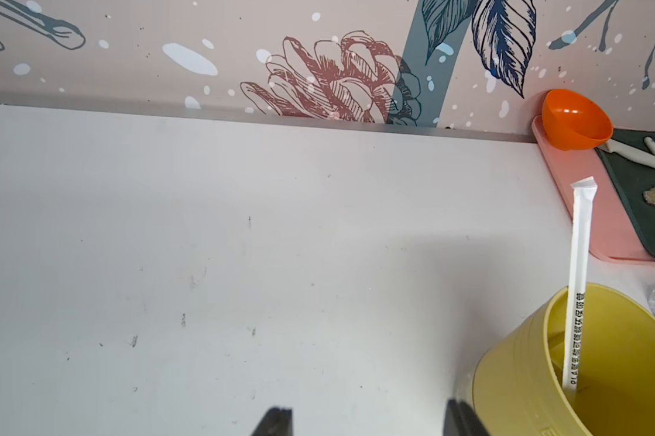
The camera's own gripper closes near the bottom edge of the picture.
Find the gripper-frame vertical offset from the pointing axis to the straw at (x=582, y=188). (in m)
down 0.021 meters
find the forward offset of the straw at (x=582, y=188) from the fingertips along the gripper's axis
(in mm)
164 millimeters
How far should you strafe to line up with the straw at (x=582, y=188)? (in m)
right 0.135 meters
